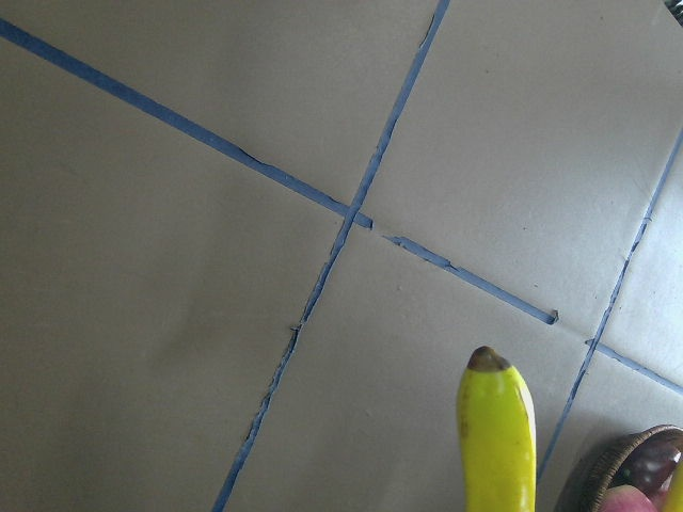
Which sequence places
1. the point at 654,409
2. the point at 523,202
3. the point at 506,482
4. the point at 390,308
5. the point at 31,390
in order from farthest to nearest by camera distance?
the point at 654,409
the point at 523,202
the point at 390,308
the point at 31,390
the point at 506,482

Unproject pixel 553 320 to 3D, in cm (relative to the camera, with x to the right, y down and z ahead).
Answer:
(24.8, 7.3, 58.3)

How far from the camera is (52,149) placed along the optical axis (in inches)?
12.84

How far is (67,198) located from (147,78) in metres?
0.10

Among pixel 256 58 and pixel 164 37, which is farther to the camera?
pixel 256 58

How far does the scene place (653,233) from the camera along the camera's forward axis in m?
0.65

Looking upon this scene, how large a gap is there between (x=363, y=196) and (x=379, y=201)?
17 millimetres

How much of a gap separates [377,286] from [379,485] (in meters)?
0.21

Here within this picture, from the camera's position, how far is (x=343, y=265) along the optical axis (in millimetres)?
441

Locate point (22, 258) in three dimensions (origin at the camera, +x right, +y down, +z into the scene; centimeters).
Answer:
(-21.1, 0.0, 32.8)

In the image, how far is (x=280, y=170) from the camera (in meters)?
0.40

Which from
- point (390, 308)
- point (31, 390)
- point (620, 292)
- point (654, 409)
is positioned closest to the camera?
point (31, 390)

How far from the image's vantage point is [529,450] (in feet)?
0.68

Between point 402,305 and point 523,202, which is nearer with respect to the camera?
point 402,305

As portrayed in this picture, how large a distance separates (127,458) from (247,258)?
0.582 feet

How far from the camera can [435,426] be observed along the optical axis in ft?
1.72

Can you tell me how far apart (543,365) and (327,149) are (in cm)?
37.4

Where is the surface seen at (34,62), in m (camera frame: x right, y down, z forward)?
(-0.196, -0.125, 0.314)

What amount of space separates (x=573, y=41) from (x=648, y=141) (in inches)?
7.07

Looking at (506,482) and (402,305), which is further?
(402,305)

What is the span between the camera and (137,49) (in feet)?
1.11

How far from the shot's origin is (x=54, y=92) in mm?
322

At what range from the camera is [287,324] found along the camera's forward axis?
1.393 ft
